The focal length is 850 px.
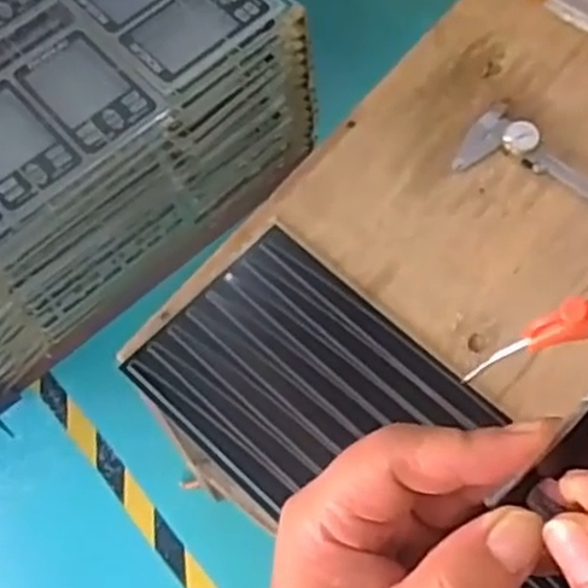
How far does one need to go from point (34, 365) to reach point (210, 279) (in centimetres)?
53.1

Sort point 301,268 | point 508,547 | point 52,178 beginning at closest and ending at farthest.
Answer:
point 508,547
point 301,268
point 52,178

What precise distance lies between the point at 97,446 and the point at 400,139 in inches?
29.45

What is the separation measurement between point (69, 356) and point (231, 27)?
557 millimetres

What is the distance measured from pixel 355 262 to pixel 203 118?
0.441 meters

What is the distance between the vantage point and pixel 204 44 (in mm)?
1166

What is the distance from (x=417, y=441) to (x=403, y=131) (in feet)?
2.321

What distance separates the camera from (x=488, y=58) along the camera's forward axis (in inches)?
37.27

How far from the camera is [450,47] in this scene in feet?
3.081

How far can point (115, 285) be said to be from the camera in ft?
4.349

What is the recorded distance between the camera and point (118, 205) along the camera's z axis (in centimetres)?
121.8

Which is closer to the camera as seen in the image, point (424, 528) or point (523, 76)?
point (424, 528)

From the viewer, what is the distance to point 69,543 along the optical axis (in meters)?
1.597

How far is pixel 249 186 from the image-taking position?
1.400 metres

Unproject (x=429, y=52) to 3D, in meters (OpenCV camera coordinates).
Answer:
(0.148, -0.264, 0.933)

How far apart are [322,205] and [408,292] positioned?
4.91 inches

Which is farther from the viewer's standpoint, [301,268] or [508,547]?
[301,268]

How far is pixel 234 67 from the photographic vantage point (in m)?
1.155

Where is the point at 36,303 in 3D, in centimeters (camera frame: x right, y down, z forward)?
(-36.3, 1.4, 120.5)

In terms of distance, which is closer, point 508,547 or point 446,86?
point 508,547

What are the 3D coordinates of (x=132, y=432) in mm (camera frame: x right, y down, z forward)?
(-268, 231, 1408)

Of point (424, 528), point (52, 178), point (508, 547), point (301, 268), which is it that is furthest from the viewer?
point (52, 178)

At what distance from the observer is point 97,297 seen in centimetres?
131.2
